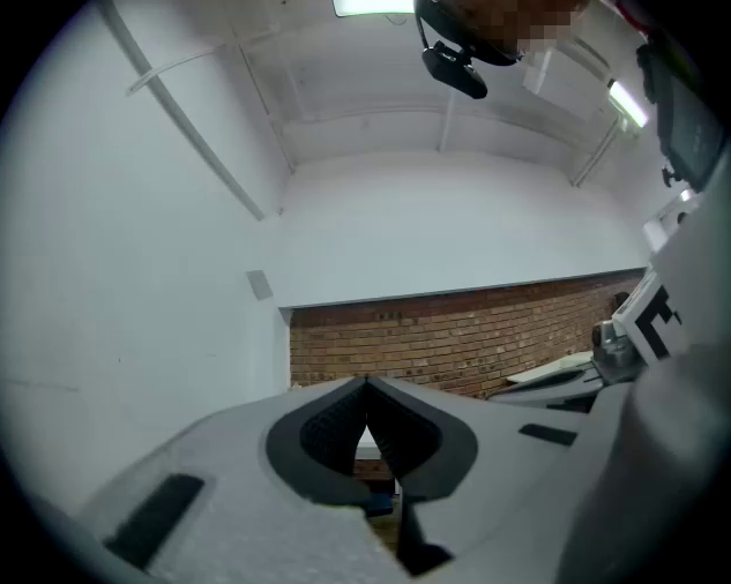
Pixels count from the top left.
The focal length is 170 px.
Operator: From this vantage point, how far off is the spot at (382, 274)?
Robot: 120 centimeters
Operator: How far is the spot at (282, 154) from where the picture was taken?
Robot: 150 centimeters
Operator: How much distance separates the camera from the spot at (514, 307)?
Robot: 116 centimeters
